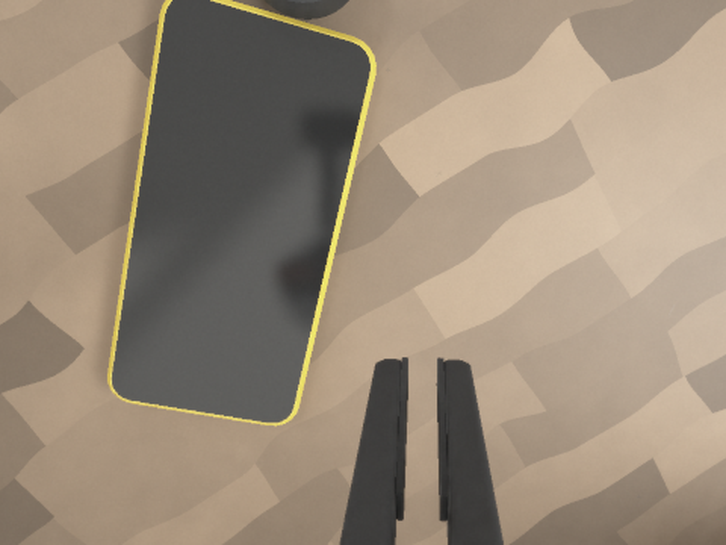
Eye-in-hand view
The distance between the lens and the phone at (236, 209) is 19 cm.
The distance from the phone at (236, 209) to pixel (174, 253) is 3 cm.
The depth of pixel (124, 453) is 22 cm.
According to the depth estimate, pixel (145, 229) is 19 cm from the camera.
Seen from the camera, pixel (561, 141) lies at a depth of 20 cm.
